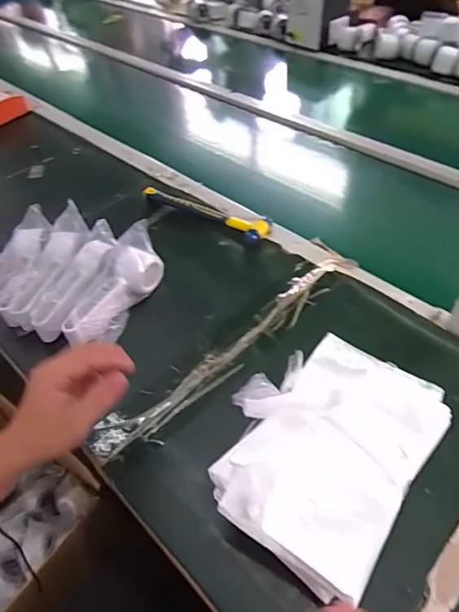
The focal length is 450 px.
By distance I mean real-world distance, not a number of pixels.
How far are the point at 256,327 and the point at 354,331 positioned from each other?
0.409 ft

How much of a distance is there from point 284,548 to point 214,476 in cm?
8.9

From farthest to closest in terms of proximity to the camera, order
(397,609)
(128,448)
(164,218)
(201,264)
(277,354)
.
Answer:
(164,218) → (201,264) → (277,354) → (128,448) → (397,609)

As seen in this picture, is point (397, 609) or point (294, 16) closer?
point (397, 609)

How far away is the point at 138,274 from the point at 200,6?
1270mm

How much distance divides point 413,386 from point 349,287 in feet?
0.612

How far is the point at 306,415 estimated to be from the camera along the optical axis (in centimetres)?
43.3

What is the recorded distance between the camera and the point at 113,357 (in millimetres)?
416

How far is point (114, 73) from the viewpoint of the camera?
1.433m

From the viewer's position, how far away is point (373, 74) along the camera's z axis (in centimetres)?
122.5

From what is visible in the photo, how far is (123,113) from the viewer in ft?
5.294

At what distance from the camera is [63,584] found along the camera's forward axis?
691 mm

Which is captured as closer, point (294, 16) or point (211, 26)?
point (294, 16)

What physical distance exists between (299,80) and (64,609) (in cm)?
143.6

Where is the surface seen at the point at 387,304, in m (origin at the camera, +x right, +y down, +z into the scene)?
(0.204, -0.002, 0.582)

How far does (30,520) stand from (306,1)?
1437 mm

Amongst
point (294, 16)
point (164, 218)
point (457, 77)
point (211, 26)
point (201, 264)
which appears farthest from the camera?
point (211, 26)

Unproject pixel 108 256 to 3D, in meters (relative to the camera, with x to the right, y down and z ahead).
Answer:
(-0.167, -0.068, 0.623)

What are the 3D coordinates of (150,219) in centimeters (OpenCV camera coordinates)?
(-13.7, -15.0, 78.1)

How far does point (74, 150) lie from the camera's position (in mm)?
948

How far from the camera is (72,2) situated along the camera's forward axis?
1.797 m

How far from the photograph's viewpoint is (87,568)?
703mm

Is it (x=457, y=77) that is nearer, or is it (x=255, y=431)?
(x=255, y=431)
